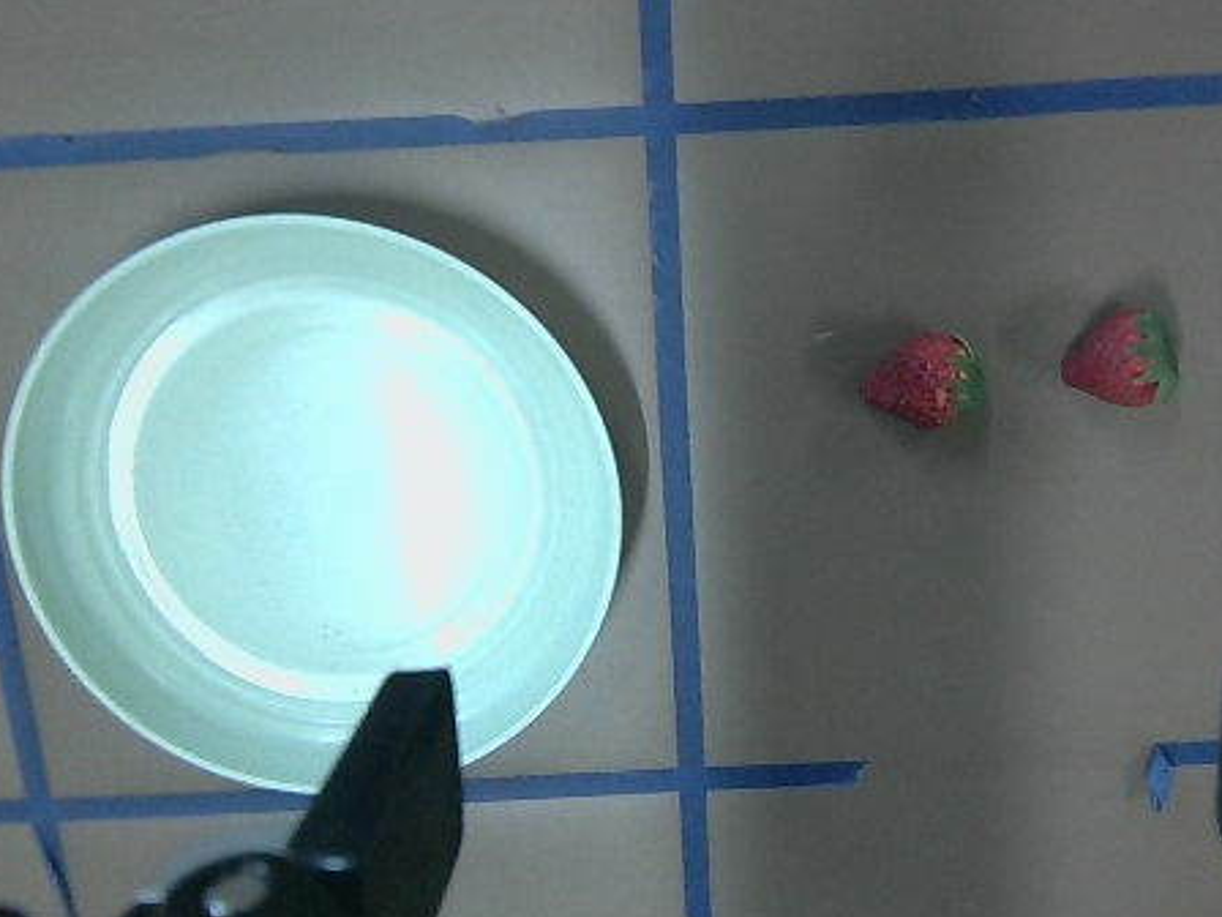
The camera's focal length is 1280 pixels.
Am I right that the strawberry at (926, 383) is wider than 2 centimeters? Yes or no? yes
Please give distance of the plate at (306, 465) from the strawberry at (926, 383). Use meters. Roughly 0.205 meters.
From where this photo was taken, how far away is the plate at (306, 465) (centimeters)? 42.4 centimeters or so.
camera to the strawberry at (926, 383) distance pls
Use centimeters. About 39.7 centimeters from the camera.
